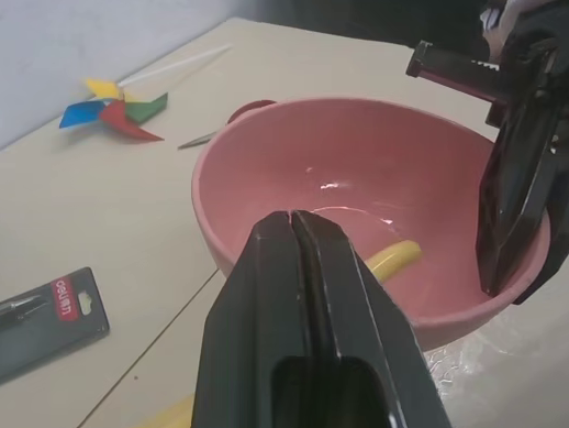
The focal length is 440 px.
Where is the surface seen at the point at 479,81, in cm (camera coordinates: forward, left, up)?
(19.6, -8.7, 5.9)

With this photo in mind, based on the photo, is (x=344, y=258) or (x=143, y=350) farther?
(x=143, y=350)

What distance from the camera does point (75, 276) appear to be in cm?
41.6

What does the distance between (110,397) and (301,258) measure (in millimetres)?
319

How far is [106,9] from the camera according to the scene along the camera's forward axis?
0.677 meters

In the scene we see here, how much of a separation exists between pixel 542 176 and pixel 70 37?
69.3cm

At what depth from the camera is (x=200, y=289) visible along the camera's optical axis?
0.402 meters

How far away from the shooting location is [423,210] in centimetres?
21.2

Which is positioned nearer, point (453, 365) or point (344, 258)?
point (344, 258)

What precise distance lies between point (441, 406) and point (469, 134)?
16.4cm

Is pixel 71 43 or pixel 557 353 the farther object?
pixel 71 43

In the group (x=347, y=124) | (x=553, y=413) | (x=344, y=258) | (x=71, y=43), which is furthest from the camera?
(x=71, y=43)

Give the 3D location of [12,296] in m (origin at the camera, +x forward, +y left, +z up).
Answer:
(0.402, 0.262, -0.080)

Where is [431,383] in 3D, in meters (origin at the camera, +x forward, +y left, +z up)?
(0.060, -0.020, -0.023)

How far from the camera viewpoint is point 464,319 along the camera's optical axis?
0.121m

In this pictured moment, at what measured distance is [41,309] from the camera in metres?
0.389

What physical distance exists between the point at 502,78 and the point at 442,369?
0.237 meters

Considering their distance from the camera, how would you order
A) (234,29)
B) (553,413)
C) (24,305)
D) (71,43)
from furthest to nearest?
(234,29)
(71,43)
(24,305)
(553,413)

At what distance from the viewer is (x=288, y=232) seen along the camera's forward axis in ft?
0.266

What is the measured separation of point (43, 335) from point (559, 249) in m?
0.388

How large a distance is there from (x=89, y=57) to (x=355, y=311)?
2.439 ft

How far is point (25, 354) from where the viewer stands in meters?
0.356

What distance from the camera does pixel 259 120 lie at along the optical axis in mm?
203
